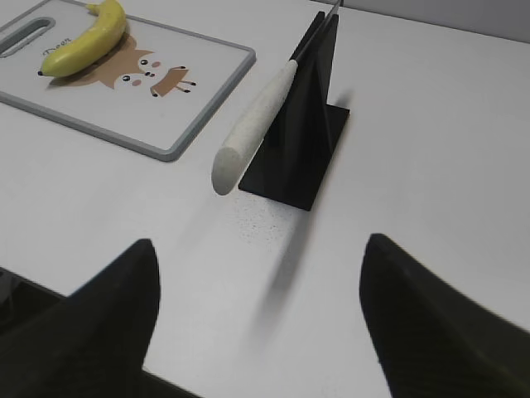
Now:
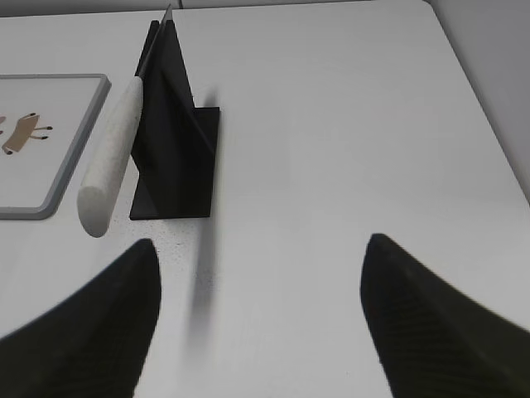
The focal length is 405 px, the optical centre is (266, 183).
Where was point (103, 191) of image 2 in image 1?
[241, 156]
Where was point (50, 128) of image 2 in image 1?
[194, 84]
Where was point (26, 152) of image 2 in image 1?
[168, 98]
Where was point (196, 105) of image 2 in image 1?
[328, 102]
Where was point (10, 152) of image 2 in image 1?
[156, 94]
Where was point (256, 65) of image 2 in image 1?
[399, 79]
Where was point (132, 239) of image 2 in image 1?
[235, 206]
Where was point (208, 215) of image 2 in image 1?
[308, 209]
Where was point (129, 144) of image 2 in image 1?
[271, 121]
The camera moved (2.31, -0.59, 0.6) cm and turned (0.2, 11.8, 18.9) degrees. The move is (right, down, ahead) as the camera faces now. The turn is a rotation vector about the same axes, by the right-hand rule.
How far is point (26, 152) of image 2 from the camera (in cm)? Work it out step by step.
Same point in image 1: (168, 98)
Lens distortion: small
With the camera's turn undone = (168, 98) rotated by (-0.2, -11.8, -18.9) degrees = (50, 146)
Shift in x = 50 − 26 = 24 px
Pixels from centre = 50 − 266 = -216 px
Depth = (focal length × move right − pixels from centre × move ahead) / shift = (405 × 2.31 − (-216) × 0.6) / 24 = (935.55 − (-129.6)) / 24 = 1065.15 / 24 = 44.4 cm
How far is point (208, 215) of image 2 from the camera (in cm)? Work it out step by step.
Same point in image 1: (308, 209)
Lens distortion: small
With the camera's turn undone = (308, 209) rotated by (-0.2, -11.8, -18.9) degrees = (232, 209)
Shift in x = 232 − 208 = 24 px
Pixels from centre = 232 − 266 = -34 px
Depth = (focal length × move right − pixels from centre × move ahead) / shift = (405 × 2.31 − (-34) × 0.6) / 24 = (935.55 − (-20.4)) / 24 = 955.95 / 24 = 39.8 cm
